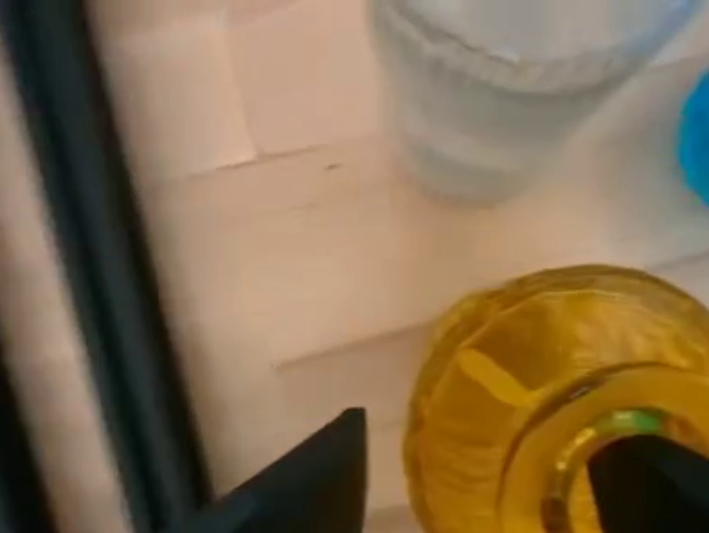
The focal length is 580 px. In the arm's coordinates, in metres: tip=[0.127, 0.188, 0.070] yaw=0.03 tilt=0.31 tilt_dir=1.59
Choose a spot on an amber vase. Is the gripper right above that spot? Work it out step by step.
Amber vase: at (589, 442)
Spot straight below the gripper: (476, 431)
Error right in the picture ≈ 0.017 m
Error up in the picture ≈ 0.000 m
Picture right, in the arm's axes = (cos(yaw), sin(yaw)) = (cos(0.03), sin(0.03)) = (1.000, 0.030)
Picture up, in the arm's axes = (-sin(yaw), cos(yaw)) = (-0.030, 1.000)
Move = error right × picture right + error up × picture up = 0.017 × (1.000, 0.030) + 0.000 × (-0.030, 1.000) = (0.017, 0.001) m
Goal = tip + move = (0.127, 0.188) + (0.017, 0.001) = (0.144, 0.189) m
Length of the move = √(0.017² + 0.001²) = 0.017 m
Lined up (within 0.02 m)? 0.017 < 0.02, so yes
